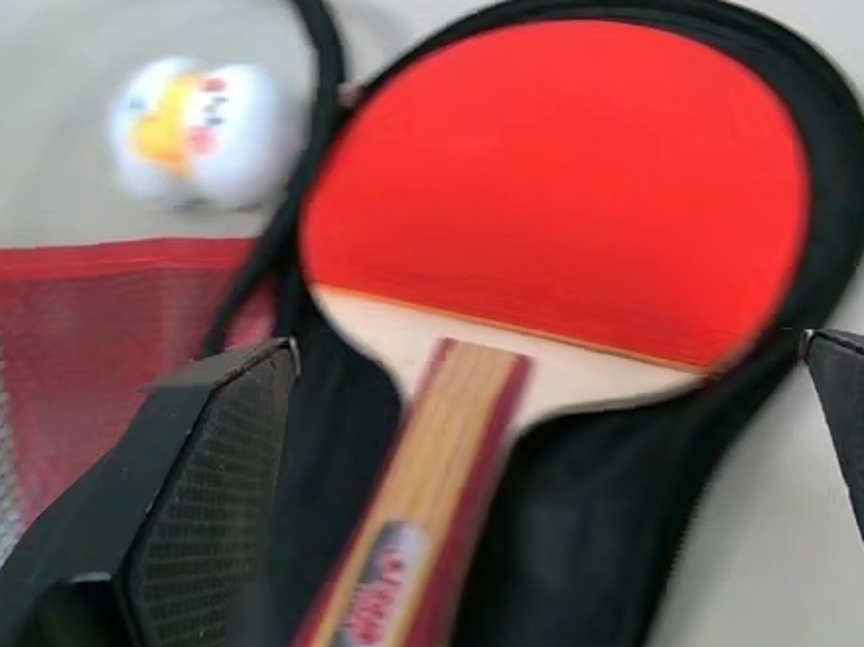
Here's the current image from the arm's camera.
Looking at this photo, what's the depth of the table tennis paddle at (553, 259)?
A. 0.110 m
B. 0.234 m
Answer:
B. 0.234 m
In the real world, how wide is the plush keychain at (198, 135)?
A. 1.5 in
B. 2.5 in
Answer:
B. 2.5 in
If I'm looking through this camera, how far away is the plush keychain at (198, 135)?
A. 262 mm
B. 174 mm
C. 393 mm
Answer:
A. 262 mm
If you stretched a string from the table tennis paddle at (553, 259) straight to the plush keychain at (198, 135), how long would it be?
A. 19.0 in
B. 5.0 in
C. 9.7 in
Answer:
B. 5.0 in
